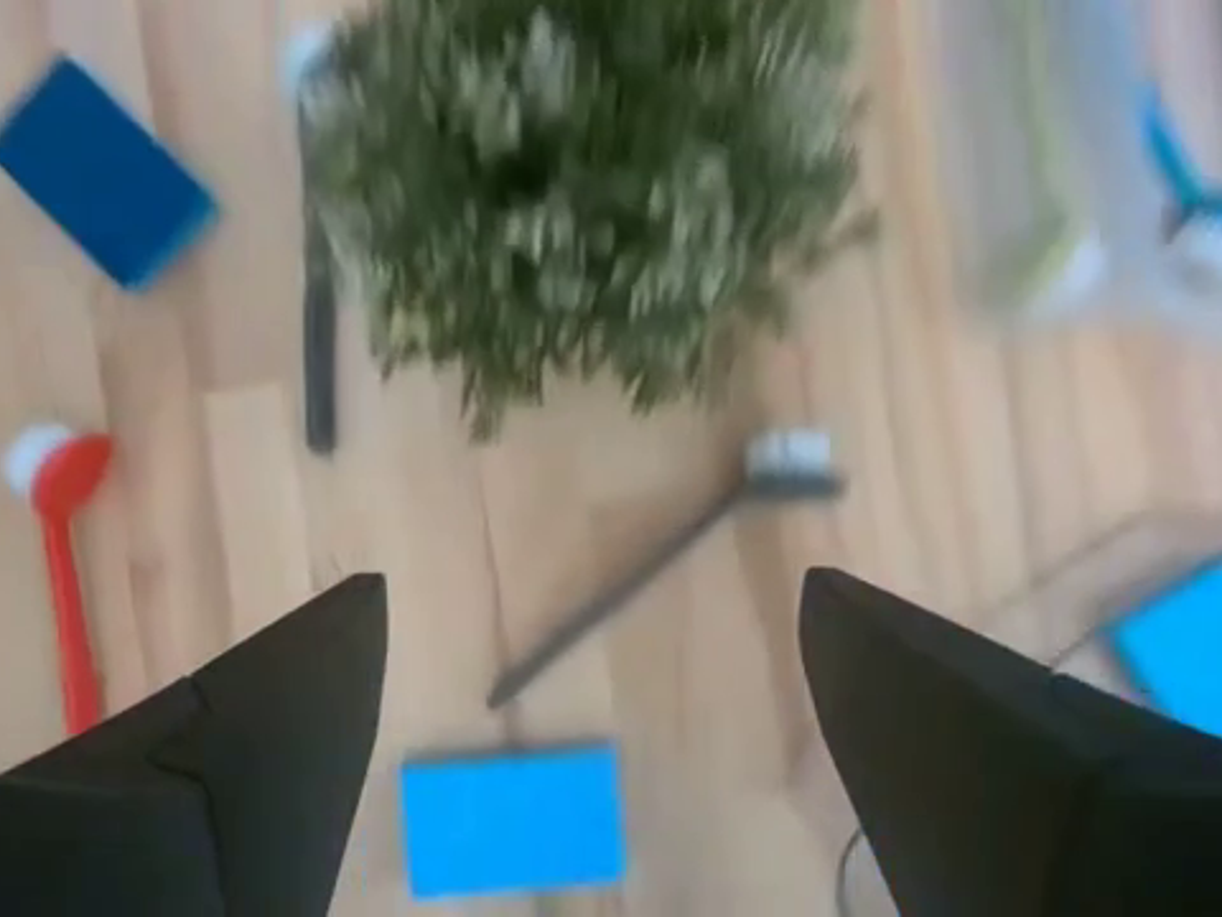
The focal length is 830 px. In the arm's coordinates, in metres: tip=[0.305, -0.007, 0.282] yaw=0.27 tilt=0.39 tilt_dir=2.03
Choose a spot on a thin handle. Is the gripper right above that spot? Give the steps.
Thin handle: pixel (607, 607)
Spot straight below the gripper: (591, 517)
Error right in the picture ≈ 0.008 m
Error up in the picture ≈ -0.044 m
Picture right, in the arm's axes = (cos(yaw), sin(yaw)) = (cos(0.27), sin(0.27)) = (0.964, 0.267)
Picture up, in the arm's axes = (-sin(yaw), cos(yaw)) = (-0.267, 0.964)
Move = error right × picture right + error up × picture up = 0.008 × (0.964, 0.267) + (-0.044) × (-0.267, 0.964) = (0.019, -0.040) m
Target = tip + move = (0.305, -0.007) + (0.019, -0.040) = (0.324, -0.047) m
Distance to move = √(0.019² + (-0.040)²) = 0.044 m
Lined up (within 0.02 m)? 0.044 ≥ 0.02, so no
